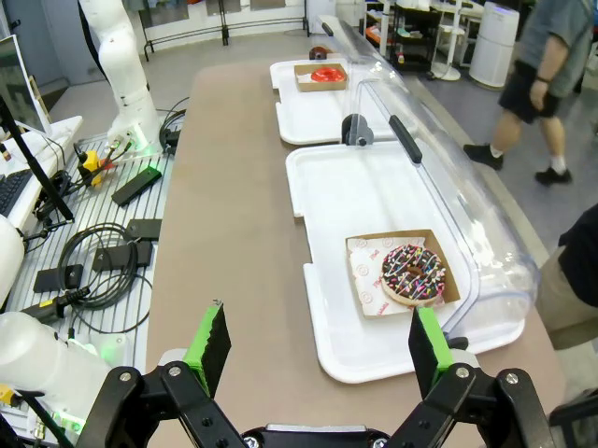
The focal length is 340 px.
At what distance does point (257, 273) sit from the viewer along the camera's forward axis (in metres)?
0.511

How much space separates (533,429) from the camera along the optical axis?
0.064 metres

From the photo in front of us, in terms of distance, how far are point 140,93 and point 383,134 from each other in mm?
697

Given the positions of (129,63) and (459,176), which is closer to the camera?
(459,176)

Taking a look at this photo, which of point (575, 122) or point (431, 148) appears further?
point (575, 122)

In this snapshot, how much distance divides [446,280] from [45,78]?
4.755m

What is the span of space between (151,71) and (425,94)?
2636 millimetres

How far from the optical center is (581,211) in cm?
167.7

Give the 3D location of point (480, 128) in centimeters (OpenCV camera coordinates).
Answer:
(136.6, -78.2, 224.2)

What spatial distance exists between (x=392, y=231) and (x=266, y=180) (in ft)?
0.846

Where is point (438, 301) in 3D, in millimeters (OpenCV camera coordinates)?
(187, 94, 426)

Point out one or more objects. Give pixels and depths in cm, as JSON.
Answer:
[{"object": "white paper liner", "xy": [369, 281], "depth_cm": 47.5}, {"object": "chocolate sprinkled donut", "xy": [412, 273], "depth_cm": 45.1}]

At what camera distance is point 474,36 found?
2.738 metres

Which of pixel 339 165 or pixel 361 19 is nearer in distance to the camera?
pixel 339 165

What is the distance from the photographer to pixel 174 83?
2697mm

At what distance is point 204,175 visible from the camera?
669mm

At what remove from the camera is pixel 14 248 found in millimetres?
321

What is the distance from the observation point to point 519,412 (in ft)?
0.235
